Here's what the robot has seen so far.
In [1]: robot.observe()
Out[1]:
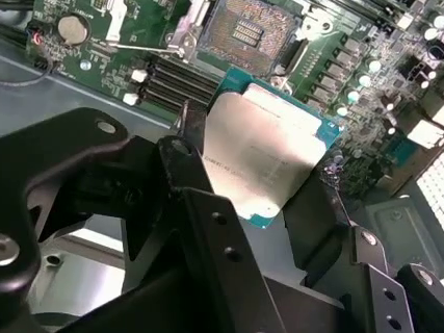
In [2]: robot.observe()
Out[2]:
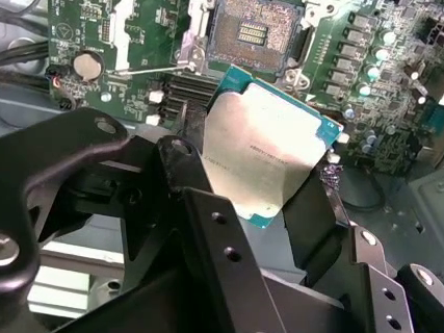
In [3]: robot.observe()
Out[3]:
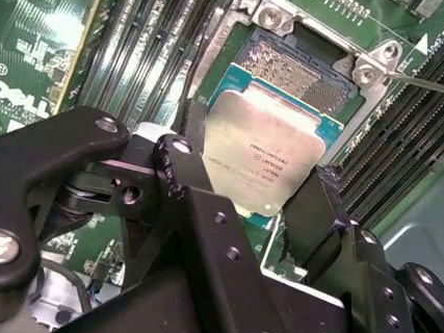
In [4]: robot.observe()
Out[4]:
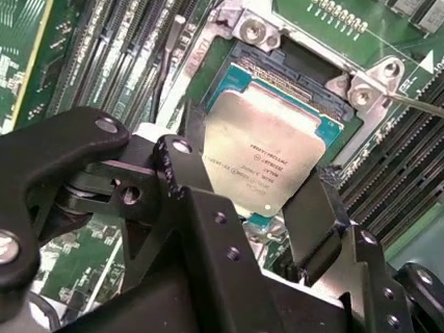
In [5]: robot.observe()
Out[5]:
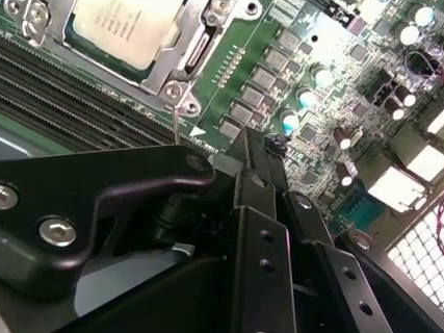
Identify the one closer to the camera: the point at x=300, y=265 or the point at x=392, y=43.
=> the point at x=300, y=265
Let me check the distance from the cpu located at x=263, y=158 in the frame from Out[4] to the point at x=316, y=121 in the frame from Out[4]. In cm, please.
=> 2.2 cm
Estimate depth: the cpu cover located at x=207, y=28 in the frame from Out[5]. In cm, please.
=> 19.0 cm
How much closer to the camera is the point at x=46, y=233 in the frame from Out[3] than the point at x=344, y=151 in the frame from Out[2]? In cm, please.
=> 25.1 cm
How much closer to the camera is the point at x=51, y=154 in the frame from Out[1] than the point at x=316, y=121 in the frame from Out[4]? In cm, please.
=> 5.4 cm
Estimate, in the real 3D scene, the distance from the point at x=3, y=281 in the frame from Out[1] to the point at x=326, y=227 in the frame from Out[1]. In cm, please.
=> 9.2 cm
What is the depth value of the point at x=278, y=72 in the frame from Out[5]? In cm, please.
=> 19.8 cm
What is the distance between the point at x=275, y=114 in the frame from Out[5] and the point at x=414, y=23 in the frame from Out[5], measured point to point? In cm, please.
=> 7.5 cm
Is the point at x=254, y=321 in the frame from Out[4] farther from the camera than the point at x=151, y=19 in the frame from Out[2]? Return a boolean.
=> false
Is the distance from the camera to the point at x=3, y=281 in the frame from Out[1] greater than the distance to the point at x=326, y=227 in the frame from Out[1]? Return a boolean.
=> false
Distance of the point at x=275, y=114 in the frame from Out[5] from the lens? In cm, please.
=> 21.1 cm
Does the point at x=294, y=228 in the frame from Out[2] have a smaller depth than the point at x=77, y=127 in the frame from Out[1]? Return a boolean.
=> false
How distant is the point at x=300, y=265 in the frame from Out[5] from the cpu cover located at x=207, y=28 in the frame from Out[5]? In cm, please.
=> 12.7 cm
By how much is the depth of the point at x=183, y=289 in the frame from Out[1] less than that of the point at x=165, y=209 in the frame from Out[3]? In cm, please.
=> 2.1 cm
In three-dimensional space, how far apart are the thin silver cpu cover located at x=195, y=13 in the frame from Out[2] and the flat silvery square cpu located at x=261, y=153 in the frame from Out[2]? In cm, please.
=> 16.7 cm
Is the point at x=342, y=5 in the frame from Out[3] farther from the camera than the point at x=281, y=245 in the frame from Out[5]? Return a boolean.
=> true
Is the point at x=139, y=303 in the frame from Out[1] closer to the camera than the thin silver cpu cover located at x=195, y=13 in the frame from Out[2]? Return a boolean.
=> true
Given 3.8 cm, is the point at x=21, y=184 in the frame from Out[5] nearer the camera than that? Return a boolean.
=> false
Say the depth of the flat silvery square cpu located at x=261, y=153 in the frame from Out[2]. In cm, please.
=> 14.5 cm
